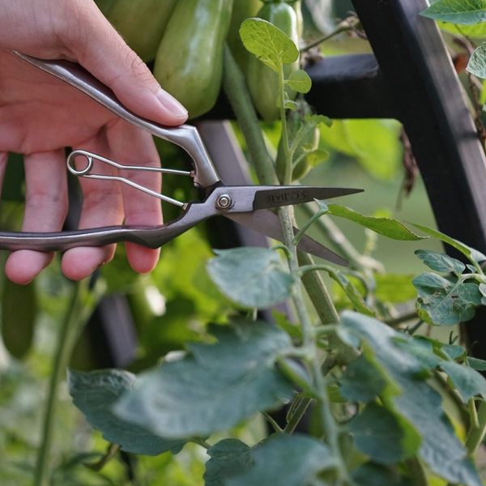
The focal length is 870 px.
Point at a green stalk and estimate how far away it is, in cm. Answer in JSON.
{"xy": [269, 178], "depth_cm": 54.9}
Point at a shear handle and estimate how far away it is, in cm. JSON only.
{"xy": [121, 111], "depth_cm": 53.1}
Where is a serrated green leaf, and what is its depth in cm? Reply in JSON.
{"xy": [212, 384], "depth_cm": 35.2}
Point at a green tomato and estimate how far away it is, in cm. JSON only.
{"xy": [196, 40], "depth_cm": 55.6}
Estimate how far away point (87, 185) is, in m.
0.62
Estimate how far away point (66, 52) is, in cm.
54.5
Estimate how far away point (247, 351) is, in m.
0.36
